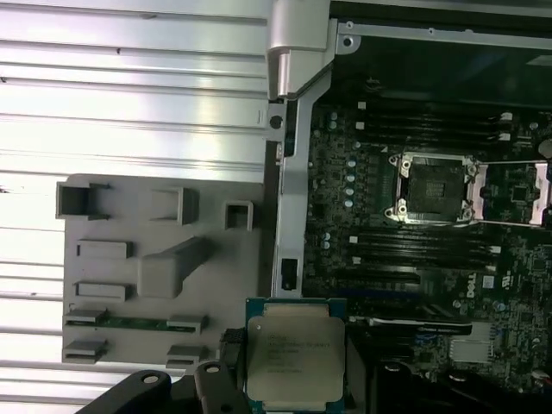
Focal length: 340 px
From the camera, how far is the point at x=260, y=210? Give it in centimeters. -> I'd say 37.1 centimeters.
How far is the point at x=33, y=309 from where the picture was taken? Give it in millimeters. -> Looks like 383 millimeters.
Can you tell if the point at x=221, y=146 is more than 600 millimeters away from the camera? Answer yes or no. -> no
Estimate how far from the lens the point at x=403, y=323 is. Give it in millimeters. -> It's 296 millimeters away.
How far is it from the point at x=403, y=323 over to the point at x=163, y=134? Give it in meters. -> Around 0.307 meters, point to point.
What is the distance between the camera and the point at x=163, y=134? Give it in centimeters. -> Roughly 37.4 centimeters.
